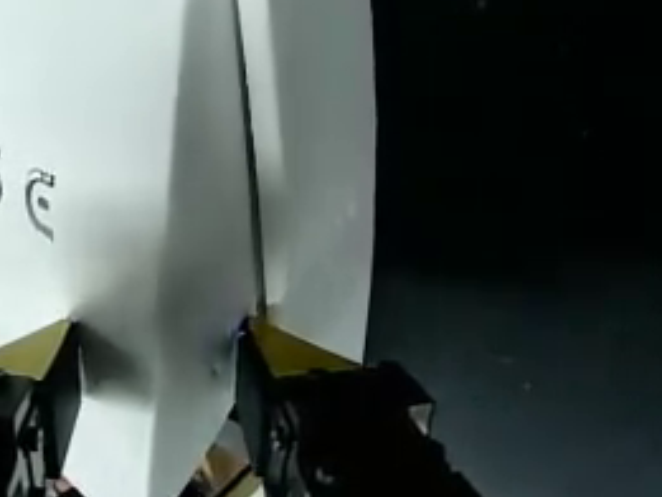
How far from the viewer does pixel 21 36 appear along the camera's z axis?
0.281 feet

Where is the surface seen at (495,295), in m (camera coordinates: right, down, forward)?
(0.041, 0.013, 0.128)

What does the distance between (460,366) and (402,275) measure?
3.3cm

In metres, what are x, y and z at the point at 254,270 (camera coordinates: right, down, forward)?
(-0.014, 0.004, 0.102)

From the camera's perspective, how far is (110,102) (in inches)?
3.09

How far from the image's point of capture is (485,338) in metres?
0.137

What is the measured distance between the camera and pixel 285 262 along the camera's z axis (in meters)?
0.101

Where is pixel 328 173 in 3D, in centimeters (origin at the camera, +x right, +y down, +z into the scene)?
(0.0, -1.4, 10.3)

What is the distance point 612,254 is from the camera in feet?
0.346

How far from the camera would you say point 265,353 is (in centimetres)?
9.6

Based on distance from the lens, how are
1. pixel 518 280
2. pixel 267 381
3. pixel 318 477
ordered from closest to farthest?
pixel 318 477 < pixel 267 381 < pixel 518 280

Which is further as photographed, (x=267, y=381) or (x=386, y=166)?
(x=386, y=166)

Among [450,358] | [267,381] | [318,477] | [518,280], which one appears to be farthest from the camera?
[450,358]

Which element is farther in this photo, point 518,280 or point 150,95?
point 518,280

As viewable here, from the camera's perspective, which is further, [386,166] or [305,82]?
[386,166]

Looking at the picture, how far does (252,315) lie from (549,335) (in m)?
0.074

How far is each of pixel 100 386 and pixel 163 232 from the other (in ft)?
0.148

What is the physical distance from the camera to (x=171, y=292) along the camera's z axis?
8.9cm

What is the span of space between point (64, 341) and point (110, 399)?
0.017m

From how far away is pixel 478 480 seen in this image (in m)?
0.171

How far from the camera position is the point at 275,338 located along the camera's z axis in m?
0.102

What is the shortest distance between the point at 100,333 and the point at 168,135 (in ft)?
0.154
